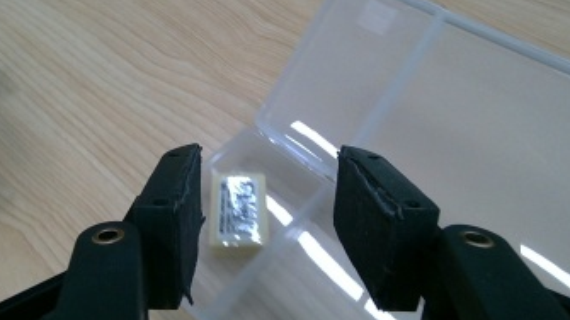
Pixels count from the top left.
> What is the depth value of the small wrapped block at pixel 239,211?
Around 15.4 centimetres.
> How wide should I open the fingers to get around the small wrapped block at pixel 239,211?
Around 2.4 centimetres.
